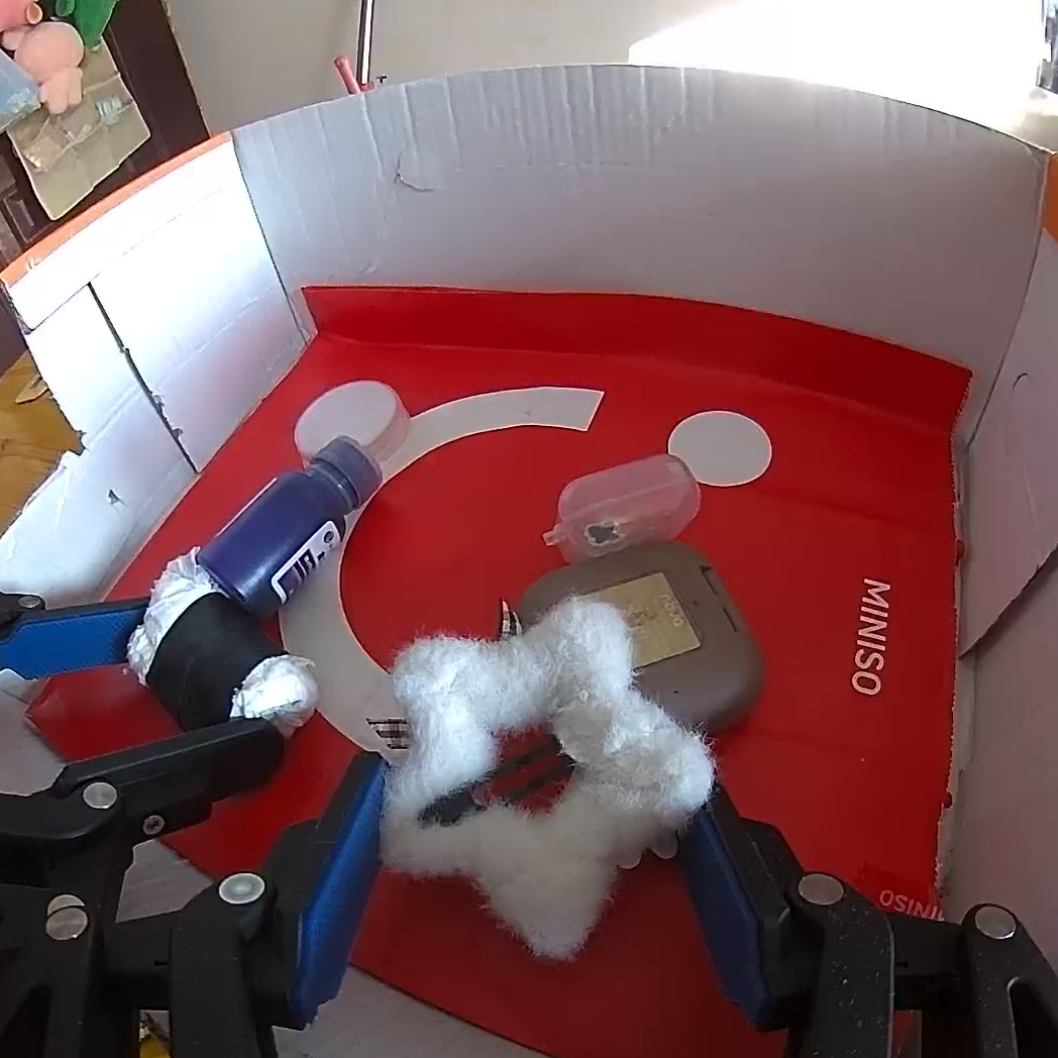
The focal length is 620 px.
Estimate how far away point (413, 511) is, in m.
0.18
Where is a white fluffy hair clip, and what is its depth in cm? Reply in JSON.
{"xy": [543, 868], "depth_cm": 10.1}
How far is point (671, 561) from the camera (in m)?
0.14
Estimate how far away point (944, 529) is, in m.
0.15
